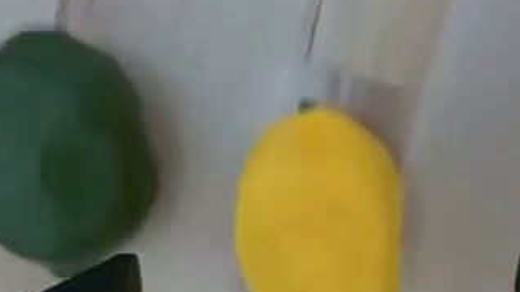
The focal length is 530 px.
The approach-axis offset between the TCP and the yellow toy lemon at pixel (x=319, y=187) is 29 mm.
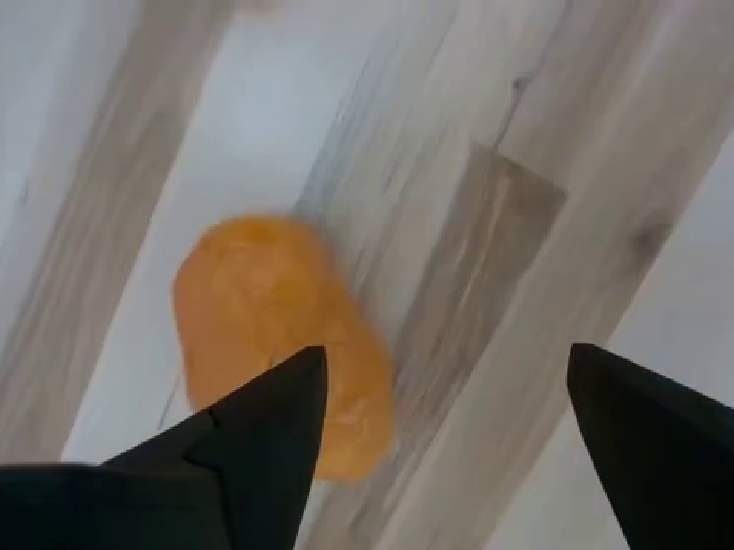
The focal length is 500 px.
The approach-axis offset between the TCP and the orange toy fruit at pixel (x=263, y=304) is 29 mm.
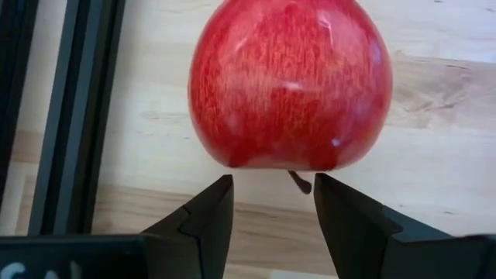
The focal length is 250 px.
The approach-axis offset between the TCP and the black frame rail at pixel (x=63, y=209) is 11 mm.
